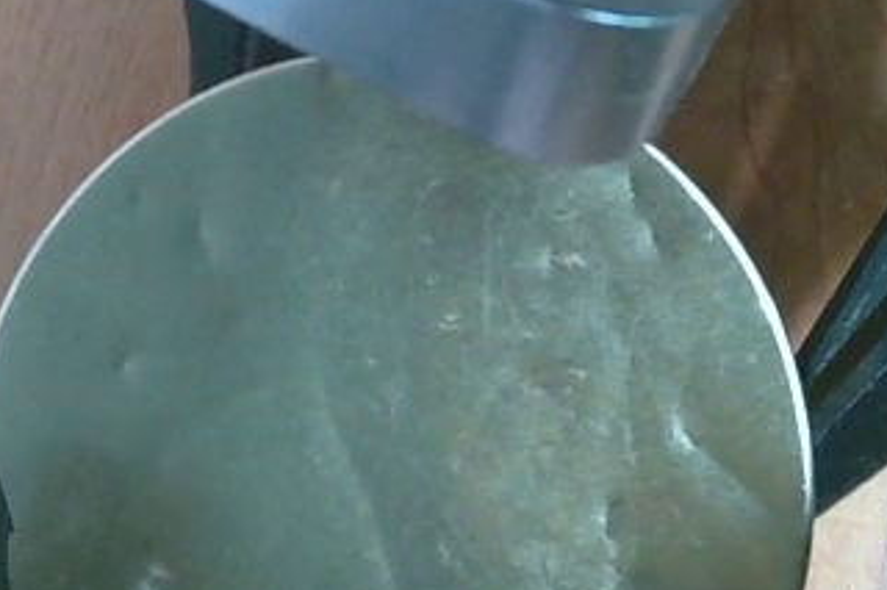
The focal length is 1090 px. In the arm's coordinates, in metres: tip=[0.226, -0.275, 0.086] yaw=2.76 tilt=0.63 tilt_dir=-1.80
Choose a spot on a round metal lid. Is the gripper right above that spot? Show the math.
Round metal lid: at (392, 433)
Where the gripper would land: (463, 525)
Gap right in the image ≈ -0.007 m
Gap up in the image ≈ 0.008 m
Image right, in the arm's axes = (cos(yaw), sin(yaw)) = (cos(2.76), sin(2.76)) = (-0.928, 0.372)
Image up, in the arm's axes = (-sin(yaw), cos(yaw)) = (-0.372, -0.928)
Move = gap right * image right + gap up * image up = -0.007 * (-0.928, 0.372) + 0.008 * (-0.372, -0.928) = (0.004, -0.010) m
New position = tip + move = (0.226, -0.275) + (0.004, -0.010) = (0.230, -0.285) m
Distance to move = sqrt(0.004^2 + (-0.010)^2) = 0.011 m
Lined up (within 0.02 m)? 0.011 < 0.02, so yes
